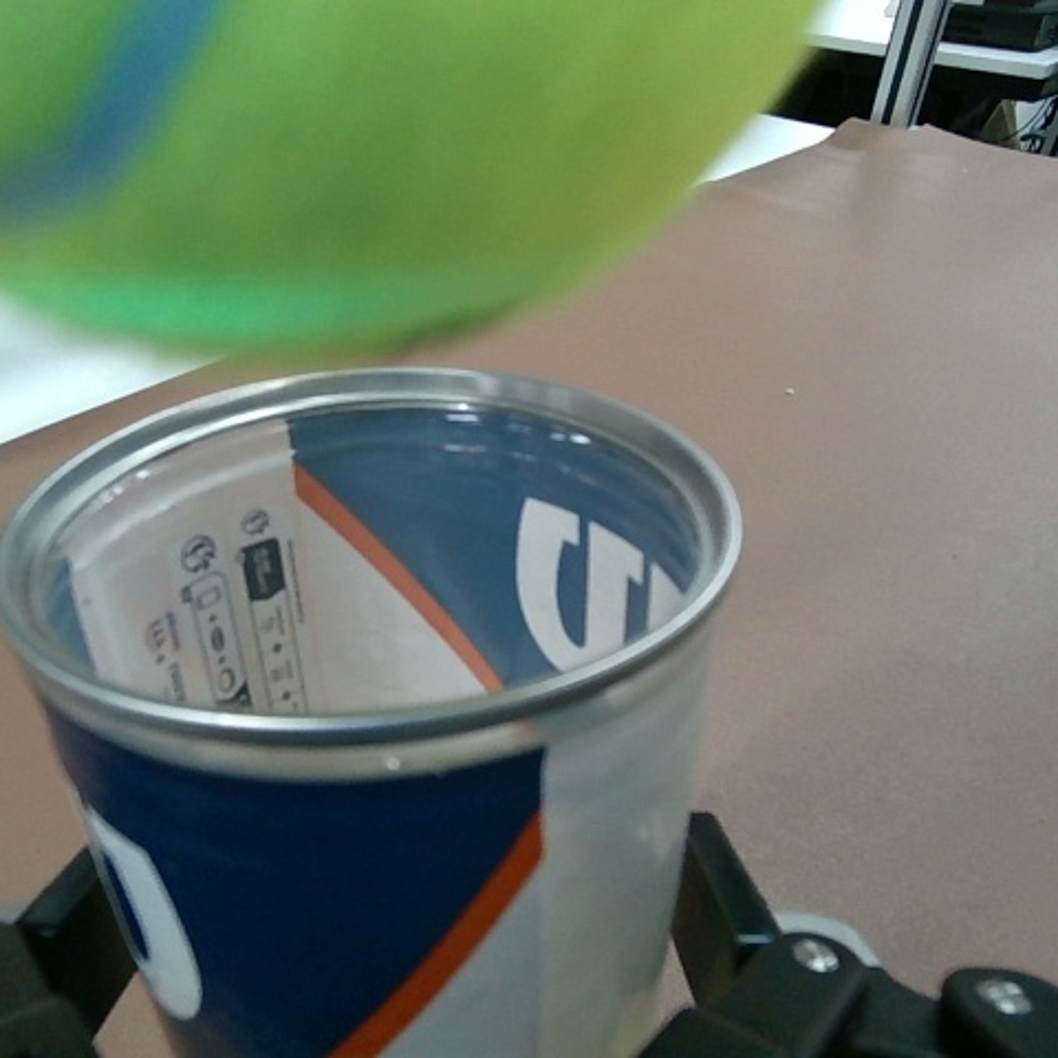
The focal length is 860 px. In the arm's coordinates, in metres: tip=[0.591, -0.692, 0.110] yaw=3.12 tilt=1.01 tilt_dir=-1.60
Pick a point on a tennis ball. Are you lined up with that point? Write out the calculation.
Tennis ball: at (292, 155)
Spot straight below the gripper: below the image
Error right in the image ≈ -0.016 m
Error up in the image ≈ 0.043 m
Image right, in the arm's axes = (cos(yaw), sin(yaw)) = (cos(3.12), sin(3.12)) = (-1.000, 0.022)
Image up, in the arm's axes = (-sin(yaw), cos(yaw)) = (-0.022, -1.000)
Move = error right · image right + error up · image up = -0.016 · (-1.000, 0.022) + 0.043 · (-0.022, -1.000) = (0.015, -0.043) m
New position = tip + move = (0.591, -0.692) + (0.015, -0.043) = (0.606, -0.735) m
Length of the move = √(0.015² + (-0.043)²) = 0.046 m
Lined up (within 0.02 m)? 0.046 ≥ 0.02, so no
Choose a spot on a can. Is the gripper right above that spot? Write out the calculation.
Can: at (380, 750)
Spot straight below the gripper: below the image
Error right in the image ≈ 0.001 m
Error up in the image ≈ -0.037 m, after correcting for the viewing angle (in raw pixels, the point is above the landing spot)
Image right, in the arm's axes = (cos(yaw), sin(yaw)) = (cos(3.12), sin(3.12)) = (-1.000, 0.022)
Image up, in the arm's axes = (-sin(yaw), cos(yaw)) = (-0.022, -1.000)
Move = error right · image right + error up · image up = 0.001 · (-1.000, 0.022) + (-0.037) · (-0.022, -1.000) = (0.000, 0.037) m
New position = tip + move = (0.591, -0.692) + (0.000, 0.037) = (0.591, -0.655) m
Length of the move = √(0.000² + 0.037²) = 0.037 m
Lined up (within 0.02 m)? 0.037 ≥ 0.02, so no
